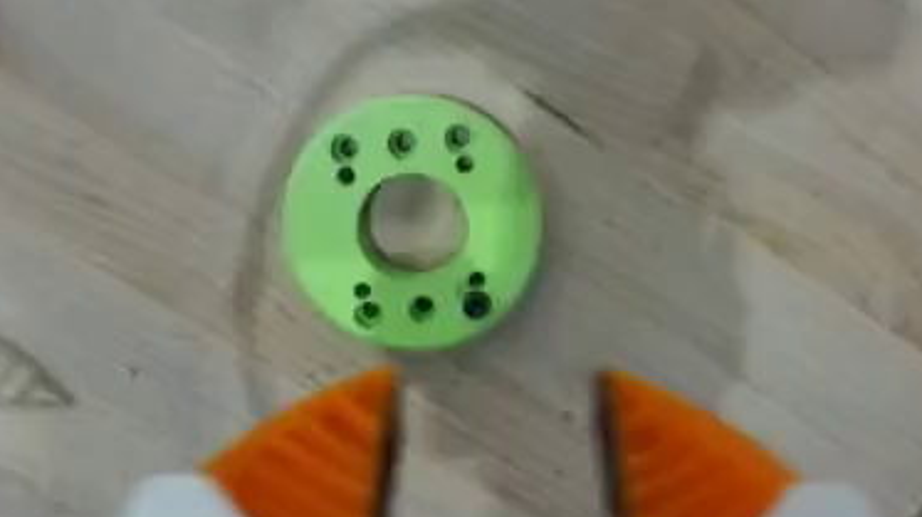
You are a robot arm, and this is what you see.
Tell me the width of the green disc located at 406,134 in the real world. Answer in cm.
8.6 centimeters
